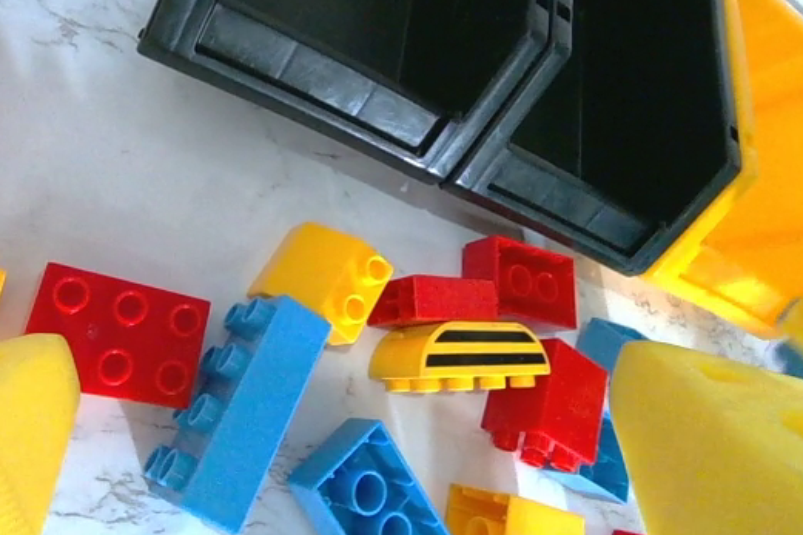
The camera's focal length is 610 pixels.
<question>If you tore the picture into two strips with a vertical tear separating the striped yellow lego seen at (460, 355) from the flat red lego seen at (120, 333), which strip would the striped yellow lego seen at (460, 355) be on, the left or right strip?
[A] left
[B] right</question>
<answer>B</answer>
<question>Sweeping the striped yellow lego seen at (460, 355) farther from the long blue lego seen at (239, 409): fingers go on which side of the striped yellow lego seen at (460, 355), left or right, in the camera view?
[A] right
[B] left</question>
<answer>B</answer>
